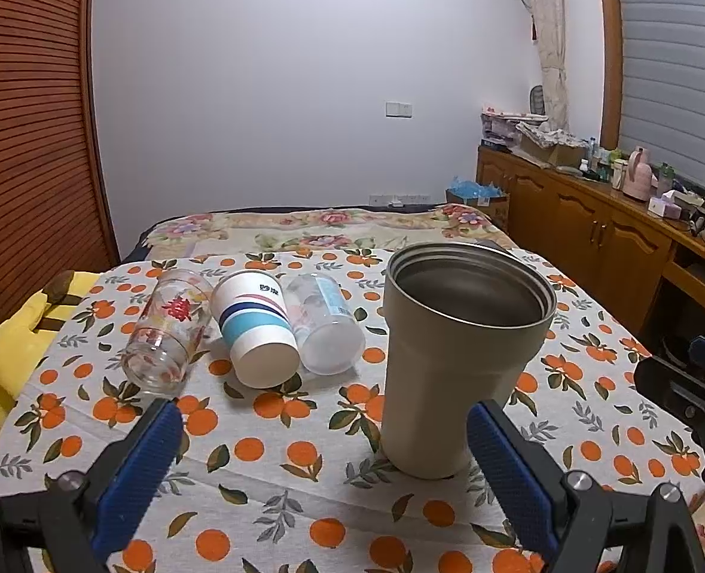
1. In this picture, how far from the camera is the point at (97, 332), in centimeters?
32.4 cm
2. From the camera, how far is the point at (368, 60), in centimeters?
190.8 cm
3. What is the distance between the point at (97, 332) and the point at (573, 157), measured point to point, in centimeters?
210.6 cm
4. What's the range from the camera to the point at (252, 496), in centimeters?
19.6 cm
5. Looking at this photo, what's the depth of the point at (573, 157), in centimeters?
163.3 cm
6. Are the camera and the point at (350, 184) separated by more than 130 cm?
yes
